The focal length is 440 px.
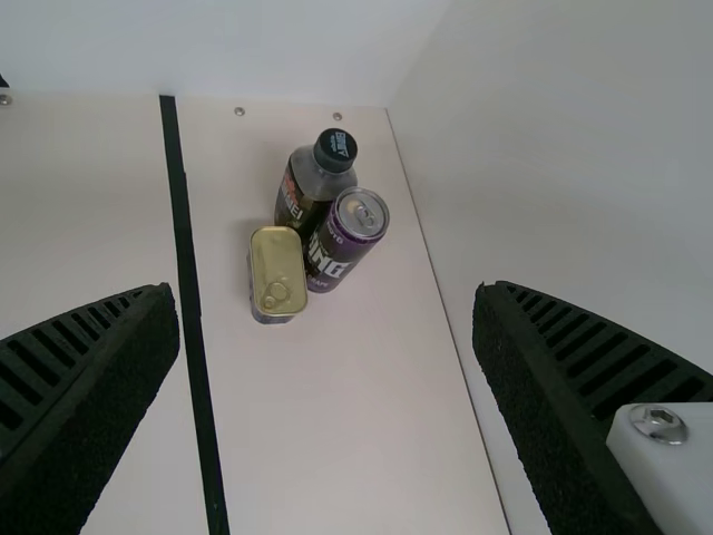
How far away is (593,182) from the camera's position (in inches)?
14.73

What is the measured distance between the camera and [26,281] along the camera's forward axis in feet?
1.38

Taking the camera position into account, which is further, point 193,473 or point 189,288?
point 189,288

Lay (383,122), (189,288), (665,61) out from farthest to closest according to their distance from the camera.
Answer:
1. (383,122)
2. (189,288)
3. (665,61)

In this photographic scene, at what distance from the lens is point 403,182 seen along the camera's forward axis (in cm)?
63.7

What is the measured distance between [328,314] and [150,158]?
279mm

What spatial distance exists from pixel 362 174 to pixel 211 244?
23.4 centimetres

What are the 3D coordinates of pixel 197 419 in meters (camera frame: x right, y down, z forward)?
(-0.157, 0.150, 0.428)

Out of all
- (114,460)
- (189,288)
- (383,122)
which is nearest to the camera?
(114,460)

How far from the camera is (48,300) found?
1.383 feet

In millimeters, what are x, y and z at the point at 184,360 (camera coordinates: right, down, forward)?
(-176, 95, 445)

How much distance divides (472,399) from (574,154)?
0.31m

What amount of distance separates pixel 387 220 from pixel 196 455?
0.29 metres

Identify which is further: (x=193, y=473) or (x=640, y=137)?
(x=193, y=473)

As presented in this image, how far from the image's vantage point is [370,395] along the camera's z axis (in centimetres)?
50.0

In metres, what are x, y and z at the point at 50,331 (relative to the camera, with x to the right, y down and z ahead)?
(-0.060, 0.013, 0.085)

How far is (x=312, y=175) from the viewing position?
42.5 cm

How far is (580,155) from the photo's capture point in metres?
0.38

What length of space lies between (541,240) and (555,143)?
0.304 feet

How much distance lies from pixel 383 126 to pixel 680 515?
0.66 meters

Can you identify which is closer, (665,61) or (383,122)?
(665,61)

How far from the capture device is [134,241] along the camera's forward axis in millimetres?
471

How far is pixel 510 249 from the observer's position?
1.540 ft
